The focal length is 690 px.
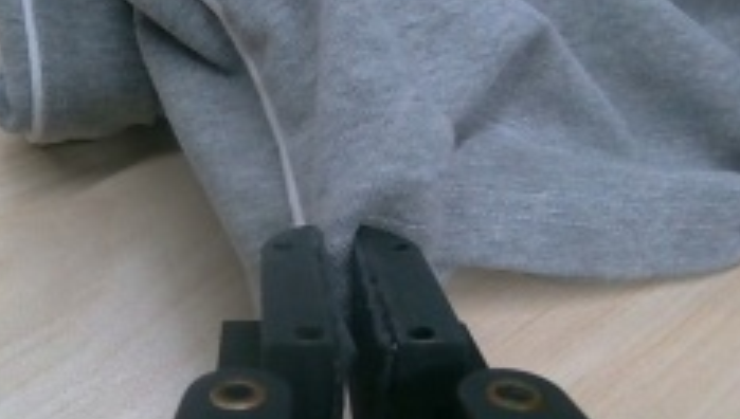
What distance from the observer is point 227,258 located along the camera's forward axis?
175 millimetres

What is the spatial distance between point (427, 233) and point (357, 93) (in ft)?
0.094

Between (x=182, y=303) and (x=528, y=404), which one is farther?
(x=182, y=303)

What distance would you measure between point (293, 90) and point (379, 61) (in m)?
0.019

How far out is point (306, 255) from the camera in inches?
3.84

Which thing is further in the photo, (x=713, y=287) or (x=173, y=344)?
(x=713, y=287)

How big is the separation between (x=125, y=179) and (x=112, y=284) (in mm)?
31

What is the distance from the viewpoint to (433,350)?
79 mm

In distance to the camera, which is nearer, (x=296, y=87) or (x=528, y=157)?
(x=296, y=87)

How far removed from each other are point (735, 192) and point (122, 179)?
0.565ft

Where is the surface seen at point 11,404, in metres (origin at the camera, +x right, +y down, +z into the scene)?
(-0.080, 0.043, 0.141)

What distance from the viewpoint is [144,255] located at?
0.553 ft

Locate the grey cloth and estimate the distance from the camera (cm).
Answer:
[481,65], 17.8 cm

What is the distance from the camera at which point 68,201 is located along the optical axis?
0.170 metres

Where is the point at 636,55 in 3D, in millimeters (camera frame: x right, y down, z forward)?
(77, -45, 218)

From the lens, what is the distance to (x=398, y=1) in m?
0.172

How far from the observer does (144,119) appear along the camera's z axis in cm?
17.8

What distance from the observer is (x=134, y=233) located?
171 mm
